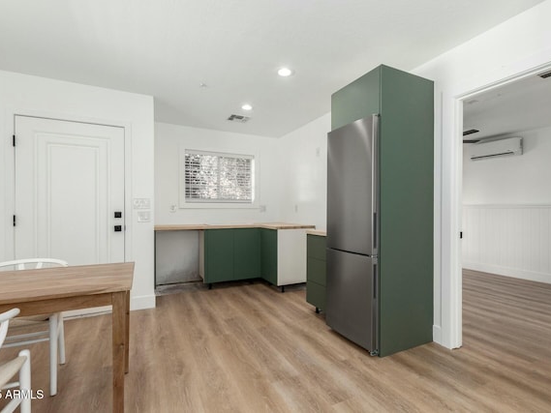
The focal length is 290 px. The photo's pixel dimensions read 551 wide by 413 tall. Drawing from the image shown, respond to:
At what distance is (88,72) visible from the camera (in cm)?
287

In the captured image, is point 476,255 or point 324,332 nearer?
point 324,332

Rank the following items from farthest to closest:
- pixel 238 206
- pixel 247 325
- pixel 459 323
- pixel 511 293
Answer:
pixel 238 206
pixel 511 293
pixel 247 325
pixel 459 323

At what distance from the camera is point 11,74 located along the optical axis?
115 inches

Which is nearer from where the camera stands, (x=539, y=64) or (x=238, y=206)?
(x=539, y=64)

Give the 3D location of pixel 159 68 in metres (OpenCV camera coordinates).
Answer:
(-1.10, -1.32, 2.76)

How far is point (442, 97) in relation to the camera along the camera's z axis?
7.86ft

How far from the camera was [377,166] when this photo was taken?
2166mm

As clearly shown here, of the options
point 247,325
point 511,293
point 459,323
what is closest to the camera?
point 459,323

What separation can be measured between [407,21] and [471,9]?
39 cm

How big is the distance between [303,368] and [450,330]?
126cm

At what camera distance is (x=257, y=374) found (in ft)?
6.49

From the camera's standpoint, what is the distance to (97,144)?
127 inches

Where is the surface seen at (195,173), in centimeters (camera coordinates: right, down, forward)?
(-133, -55, 479)

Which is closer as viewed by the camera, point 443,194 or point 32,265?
point 443,194

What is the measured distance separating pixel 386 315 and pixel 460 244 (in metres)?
0.90

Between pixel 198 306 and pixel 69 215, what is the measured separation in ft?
5.65

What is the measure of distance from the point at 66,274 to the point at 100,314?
1.75m

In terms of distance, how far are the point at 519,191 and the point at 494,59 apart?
389 cm

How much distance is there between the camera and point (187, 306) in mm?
3450

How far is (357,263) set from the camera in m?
2.30

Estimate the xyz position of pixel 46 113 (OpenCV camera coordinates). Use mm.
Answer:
(-2358, -962, 3039)

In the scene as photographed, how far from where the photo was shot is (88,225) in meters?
3.19
